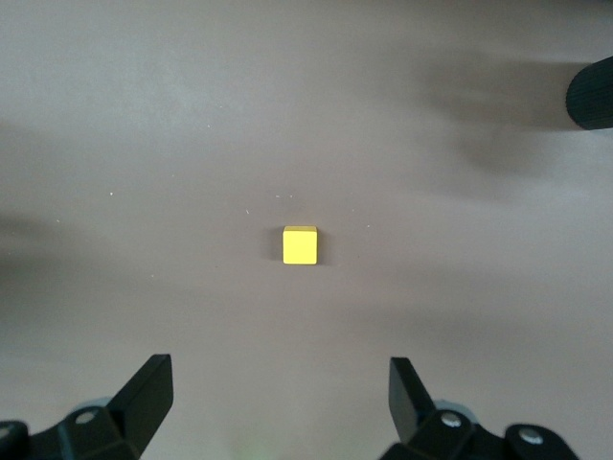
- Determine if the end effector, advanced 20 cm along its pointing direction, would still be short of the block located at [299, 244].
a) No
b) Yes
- b
